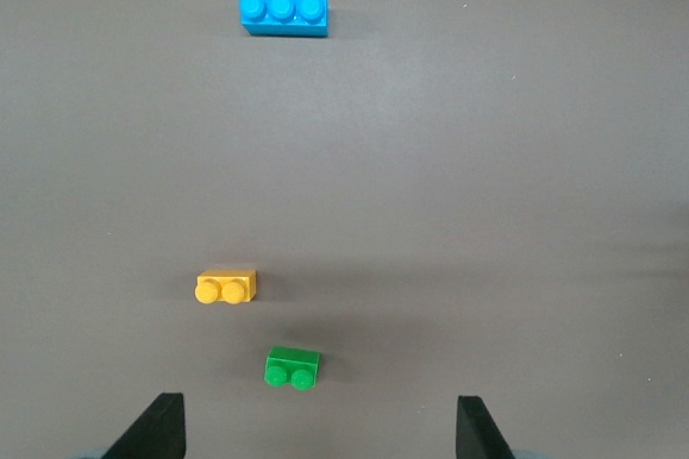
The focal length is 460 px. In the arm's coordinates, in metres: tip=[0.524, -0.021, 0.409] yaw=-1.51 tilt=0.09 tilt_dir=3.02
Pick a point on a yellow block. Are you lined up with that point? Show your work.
Yellow block: at (233, 285)
Spot straight below the gripper: (349, 222)
Error right in the image ~ -0.132 m
Error up in the image ~ -0.060 m
Image right, in the arm's axes = (cos(yaw), sin(yaw)) = (cos(-1.51), sin(-1.51)) = (0.061, -0.998)
Image up, in the arm's axes = (-sin(yaw), cos(yaw)) = (0.998, 0.061)
Move = error right * image right + error up * image up = -0.132 * (0.061, -0.998) + (-0.060) * (0.998, 0.061) = (-0.068, 0.128) m
New position = tip + move = (0.524, -0.021) + (-0.068, 0.128) = (0.456, 0.107) m
Length of the move = sqrt((-0.068)**2 + 0.128**2) = 0.145 m
Lined up (within 0.02 m)? 0.145 >= 0.02, so no
